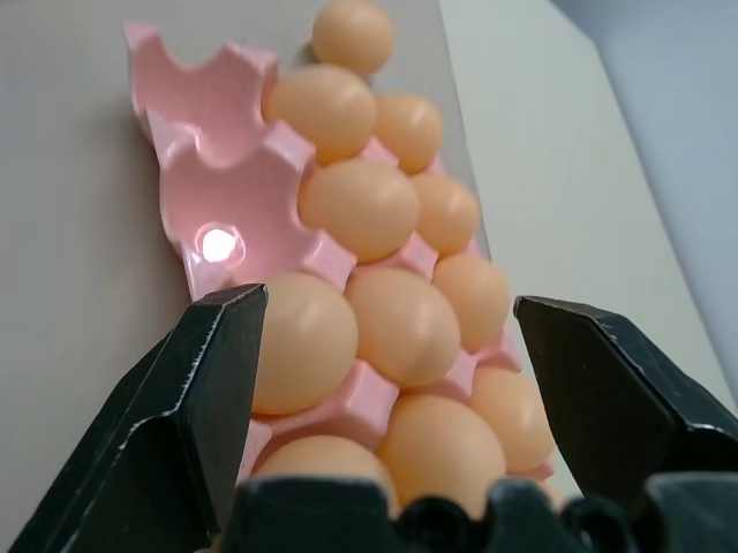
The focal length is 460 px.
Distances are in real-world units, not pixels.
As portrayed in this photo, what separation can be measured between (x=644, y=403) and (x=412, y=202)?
0.398 ft

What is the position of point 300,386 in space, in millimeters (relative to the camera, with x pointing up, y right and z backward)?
(-31, -18, -129)

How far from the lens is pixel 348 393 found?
13.8cm

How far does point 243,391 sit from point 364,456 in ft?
0.187

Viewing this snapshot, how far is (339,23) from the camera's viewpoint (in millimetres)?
231

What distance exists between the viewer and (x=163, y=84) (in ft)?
0.529

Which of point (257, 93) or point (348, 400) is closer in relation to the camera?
point (348, 400)

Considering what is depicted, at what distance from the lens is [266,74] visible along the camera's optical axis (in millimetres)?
176

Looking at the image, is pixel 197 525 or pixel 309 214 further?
pixel 309 214

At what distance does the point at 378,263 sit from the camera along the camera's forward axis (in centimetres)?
17.0

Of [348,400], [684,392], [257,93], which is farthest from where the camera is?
[257,93]

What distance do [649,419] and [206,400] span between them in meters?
0.062

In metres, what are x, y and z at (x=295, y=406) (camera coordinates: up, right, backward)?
(-0.038, -0.020, -0.131)

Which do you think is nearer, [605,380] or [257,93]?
[605,380]

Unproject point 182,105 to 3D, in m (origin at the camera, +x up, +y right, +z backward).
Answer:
(0.064, -0.068, -0.169)

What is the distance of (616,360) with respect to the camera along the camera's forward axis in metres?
0.068

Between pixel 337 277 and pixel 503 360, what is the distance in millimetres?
93

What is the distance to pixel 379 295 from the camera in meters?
0.152

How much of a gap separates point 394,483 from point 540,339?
0.226ft

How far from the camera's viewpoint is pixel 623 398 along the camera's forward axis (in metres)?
0.067

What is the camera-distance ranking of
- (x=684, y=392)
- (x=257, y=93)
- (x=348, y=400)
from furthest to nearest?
(x=257, y=93), (x=348, y=400), (x=684, y=392)

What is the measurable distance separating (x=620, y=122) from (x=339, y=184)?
630 millimetres

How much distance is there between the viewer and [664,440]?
0.198ft
